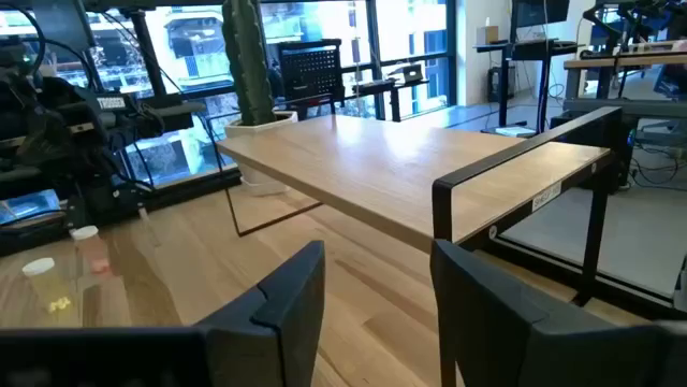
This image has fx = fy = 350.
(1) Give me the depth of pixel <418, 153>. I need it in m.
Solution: roughly 0.3 m
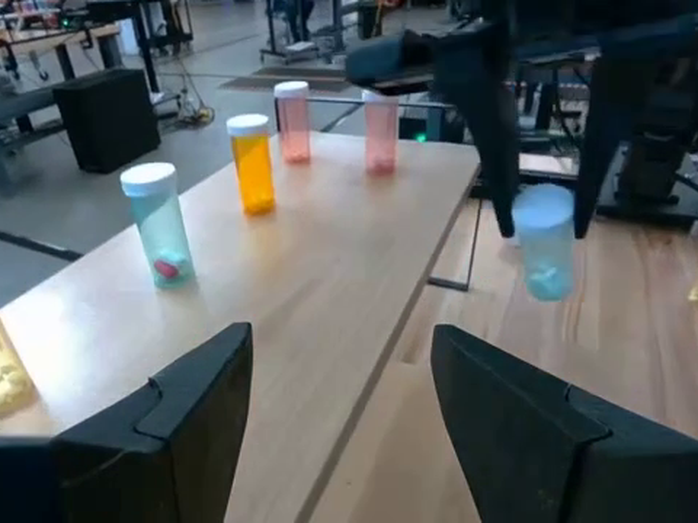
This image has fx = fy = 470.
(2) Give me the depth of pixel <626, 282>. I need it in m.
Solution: roughly 0.5 m
